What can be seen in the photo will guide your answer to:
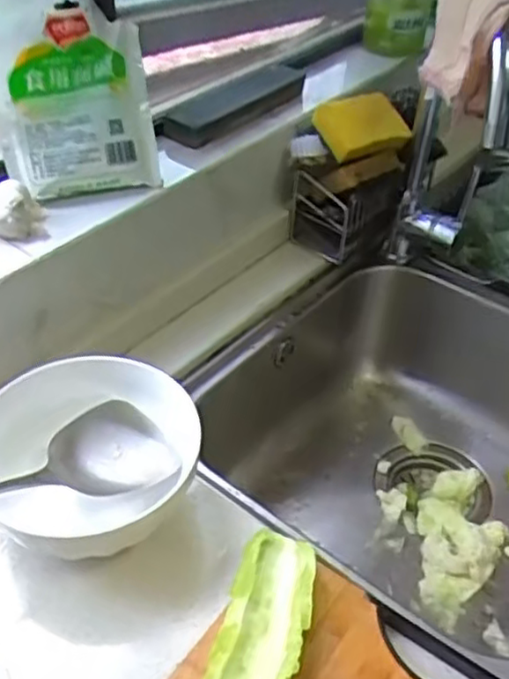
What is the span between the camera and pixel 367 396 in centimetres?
96.0

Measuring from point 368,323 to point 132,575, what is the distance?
50.9cm

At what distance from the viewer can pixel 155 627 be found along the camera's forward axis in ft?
1.70

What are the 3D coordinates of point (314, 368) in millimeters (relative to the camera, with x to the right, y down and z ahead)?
(85, 42, 991)

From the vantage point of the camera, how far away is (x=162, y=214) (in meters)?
0.69

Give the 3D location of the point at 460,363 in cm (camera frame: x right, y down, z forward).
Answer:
(26.9, 3.2, 92.3)

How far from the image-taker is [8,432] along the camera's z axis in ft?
1.78

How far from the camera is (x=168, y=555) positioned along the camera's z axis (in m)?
0.54

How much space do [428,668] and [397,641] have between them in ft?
0.09

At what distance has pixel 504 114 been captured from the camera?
2.175 feet

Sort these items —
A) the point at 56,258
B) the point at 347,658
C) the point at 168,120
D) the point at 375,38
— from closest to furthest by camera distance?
the point at 347,658 → the point at 56,258 → the point at 168,120 → the point at 375,38

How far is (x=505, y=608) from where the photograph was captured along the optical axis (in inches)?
29.06

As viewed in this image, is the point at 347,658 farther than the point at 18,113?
No

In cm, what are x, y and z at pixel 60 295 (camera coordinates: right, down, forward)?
(-17.7, -4.0, 63.7)

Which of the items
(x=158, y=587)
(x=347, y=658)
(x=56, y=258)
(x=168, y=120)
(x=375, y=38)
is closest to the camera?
(x=347, y=658)

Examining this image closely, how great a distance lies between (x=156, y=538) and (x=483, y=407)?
0.55 m

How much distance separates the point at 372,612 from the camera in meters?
0.50

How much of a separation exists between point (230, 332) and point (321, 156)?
21.6 centimetres

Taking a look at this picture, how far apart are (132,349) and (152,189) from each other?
167 mm

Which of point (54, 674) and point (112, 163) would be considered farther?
point (112, 163)

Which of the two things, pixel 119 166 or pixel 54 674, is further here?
pixel 119 166

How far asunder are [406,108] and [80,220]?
420 mm

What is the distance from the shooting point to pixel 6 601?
585 mm
